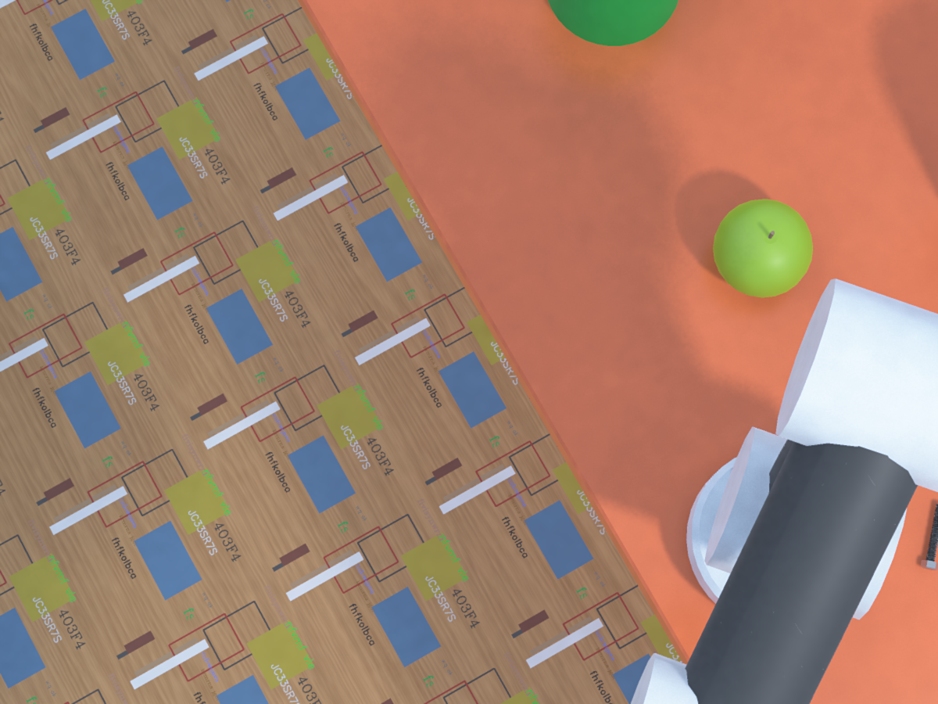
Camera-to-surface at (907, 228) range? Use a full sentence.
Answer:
The estimated depth of the surface at (907, 228) from the camera is 1186 mm.
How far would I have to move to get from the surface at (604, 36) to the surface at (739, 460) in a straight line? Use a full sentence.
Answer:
From the surface at (604, 36) to the surface at (739, 460) it is 311 mm.
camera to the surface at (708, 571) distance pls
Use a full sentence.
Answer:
The range from the camera to the surface at (708, 571) is 1109 mm.
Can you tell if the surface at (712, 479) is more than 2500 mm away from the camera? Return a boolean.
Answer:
false
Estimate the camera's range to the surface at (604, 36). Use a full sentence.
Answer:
From where the picture was taken, the surface at (604, 36) is about 1194 mm away.
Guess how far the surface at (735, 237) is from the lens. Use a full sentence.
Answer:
Seen from the camera, the surface at (735, 237) lies at a depth of 1132 mm.
